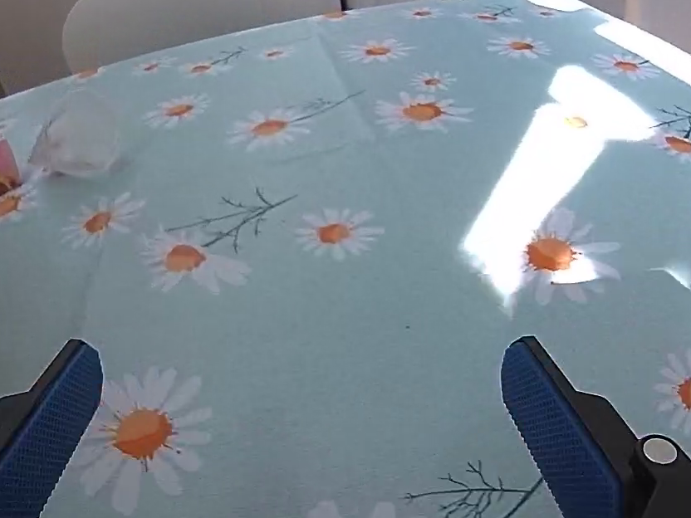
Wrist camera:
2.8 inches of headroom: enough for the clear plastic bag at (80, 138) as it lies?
Yes
